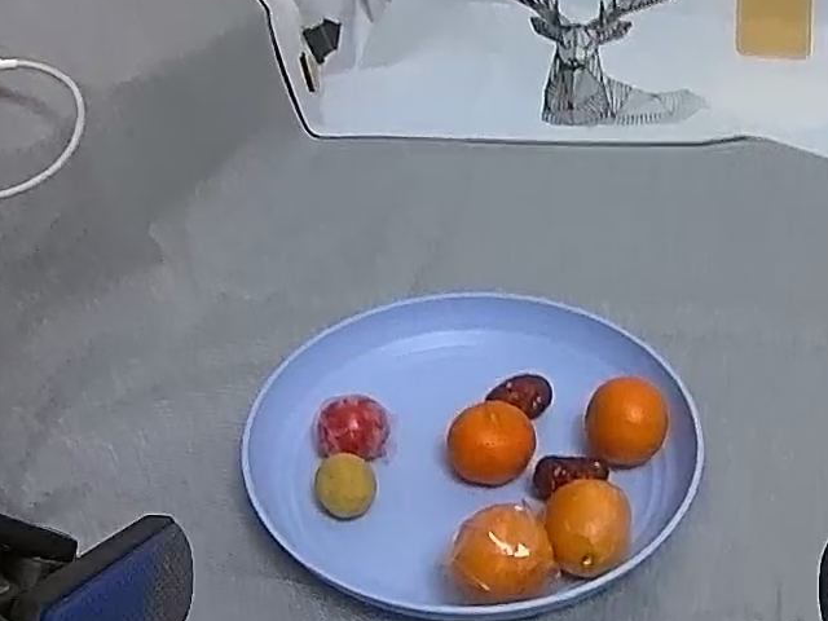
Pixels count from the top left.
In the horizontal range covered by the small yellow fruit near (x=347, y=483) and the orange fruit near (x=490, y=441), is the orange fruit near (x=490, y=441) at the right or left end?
right
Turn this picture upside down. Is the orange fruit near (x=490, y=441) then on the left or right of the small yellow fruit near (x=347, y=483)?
left
